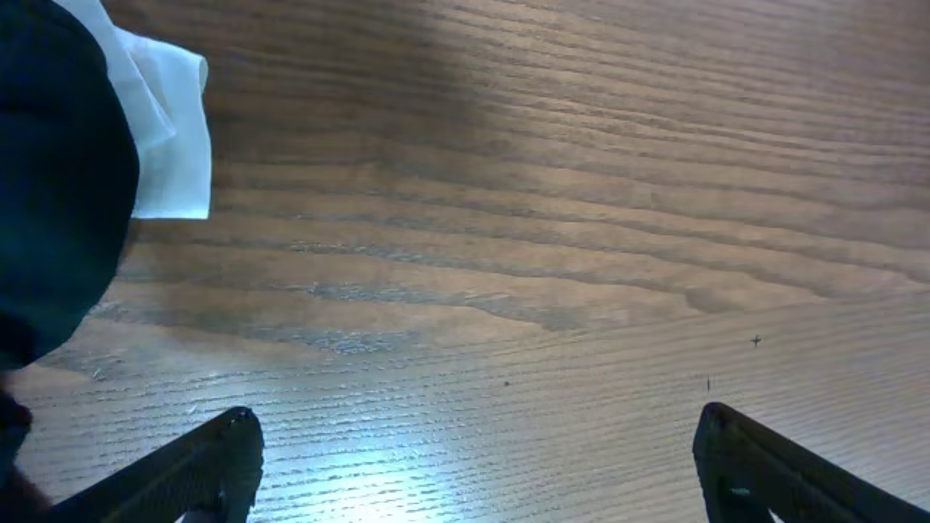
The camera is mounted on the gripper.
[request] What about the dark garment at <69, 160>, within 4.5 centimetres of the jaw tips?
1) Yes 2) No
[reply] 2
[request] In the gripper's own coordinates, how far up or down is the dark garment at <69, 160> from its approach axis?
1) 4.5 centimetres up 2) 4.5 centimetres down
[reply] 1
